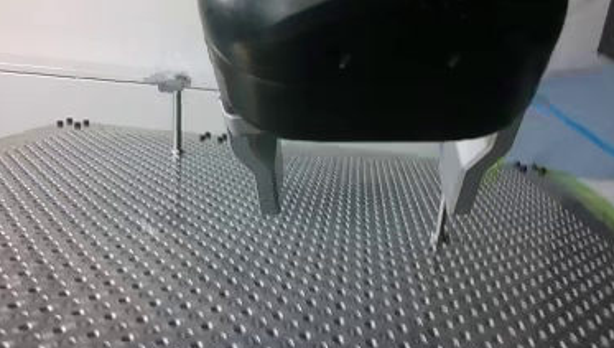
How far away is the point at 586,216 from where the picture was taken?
22.82 inches

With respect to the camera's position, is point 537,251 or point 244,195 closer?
point 537,251

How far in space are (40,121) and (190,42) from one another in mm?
465

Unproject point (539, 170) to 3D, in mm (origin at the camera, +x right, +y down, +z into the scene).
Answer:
(377, -5, 803)

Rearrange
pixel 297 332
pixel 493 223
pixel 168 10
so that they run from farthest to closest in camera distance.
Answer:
pixel 168 10 → pixel 493 223 → pixel 297 332

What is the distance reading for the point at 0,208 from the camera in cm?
46.7

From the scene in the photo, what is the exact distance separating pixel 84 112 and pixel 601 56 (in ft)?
4.68

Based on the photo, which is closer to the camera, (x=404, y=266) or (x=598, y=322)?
(x=598, y=322)

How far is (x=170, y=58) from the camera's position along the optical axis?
4.964 ft

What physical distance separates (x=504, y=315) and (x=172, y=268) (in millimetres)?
243

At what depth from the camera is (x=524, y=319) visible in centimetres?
33.8

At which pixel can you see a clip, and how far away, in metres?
(175, 121), 0.714 metres

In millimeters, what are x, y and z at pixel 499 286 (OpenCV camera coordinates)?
(150, 87, 383)

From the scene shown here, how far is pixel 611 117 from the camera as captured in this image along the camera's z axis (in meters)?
1.06

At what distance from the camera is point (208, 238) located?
17.17 inches

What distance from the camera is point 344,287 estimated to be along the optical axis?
14.31 inches

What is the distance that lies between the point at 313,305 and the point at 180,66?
4.303ft

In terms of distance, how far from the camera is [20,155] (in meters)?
0.65
